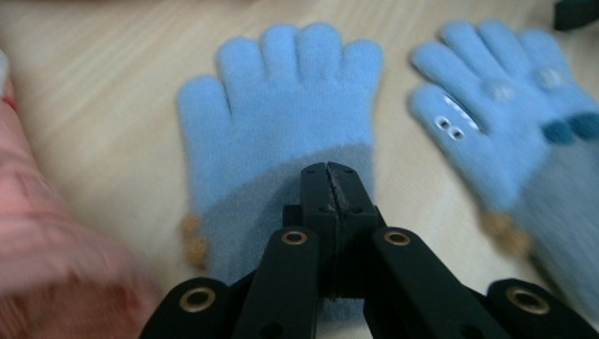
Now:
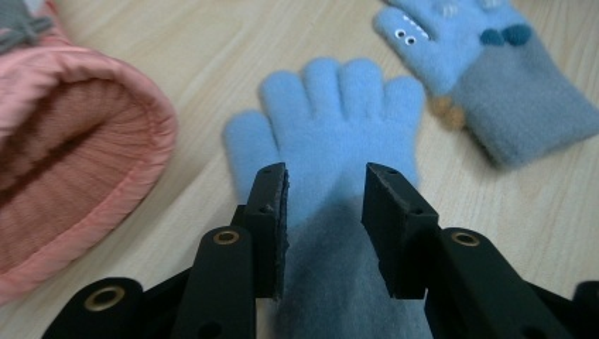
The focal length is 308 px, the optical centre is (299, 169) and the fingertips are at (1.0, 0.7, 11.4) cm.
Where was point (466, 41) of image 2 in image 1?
[527, 136]
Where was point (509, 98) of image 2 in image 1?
[590, 225]
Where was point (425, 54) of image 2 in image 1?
[476, 153]
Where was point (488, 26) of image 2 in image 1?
[551, 114]
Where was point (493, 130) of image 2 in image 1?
[575, 274]
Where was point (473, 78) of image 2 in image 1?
[541, 194]
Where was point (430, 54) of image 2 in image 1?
[482, 153]
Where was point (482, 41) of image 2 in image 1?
[547, 137]
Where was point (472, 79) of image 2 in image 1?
[539, 196]
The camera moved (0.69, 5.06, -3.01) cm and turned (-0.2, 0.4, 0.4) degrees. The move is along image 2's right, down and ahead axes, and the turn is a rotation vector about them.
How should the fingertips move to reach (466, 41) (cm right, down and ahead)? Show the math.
Match in image 1: (527, 136)
Lens distortion: small
Corrected for the turn = (527, 136) rotated by (0.2, -0.4, -0.4) degrees = (524, 134)
Parallax in y = 134 - 41 = 93 px
Pixels from centre = 134 - 169 = -35 px
Depth = (focal length * move down - pixels from centre * move ahead) / parallax = (308 * 5.06 - (-35) * (-3.01)) / 93 = (1558.48 - 105.35) / 93 = 1453.13 / 93 = 15.6 cm
Right of the camera = (x - centre x) * depth / focal length = (466 - 299) * 15.6 / 308 = 8.5 cm
Down from the camera = (y - centre y) * depth / focal length = (41 - 169) * 15.6 / 308 = -6.5 cm
Offset = (right, down, depth) - fingertips = (8.5, -6.5, 15.6) - (1.0, 0.7, 11.4) = (7.5, -7.2, 4.2) cm
Would closing now pinch that exact spot? no
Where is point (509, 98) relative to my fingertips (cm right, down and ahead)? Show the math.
Match in image 1: (590, 225)
Lens distortion: small
Corrected for the turn = (590, 225) rotated by (0.2, -0.4, -0.4) degrees = (586, 222)
Parallax in y = 222 - 98 = 124 px
Pixels from centre = 222 - 169 = 53 px
Depth = (focal length * move down - pixels from centre * move ahead) / parallax = (308 * 5.06 - 53 * (-3.01)) / 124 = (1558.48 - (-159.53)) / 124 = 1718.01 / 124 = 13.9 cm
Right of the camera ≈ 9.6 cm
Down from the camera ≈ -3.3 cm
Offset = (right, down, depth) - fingertips = (9.6, -3.3, 13.9) - (1.0, 0.7, 11.4) = (8.6, -4.0, 2.5) cm
Would closing now pinch that exact spot? no
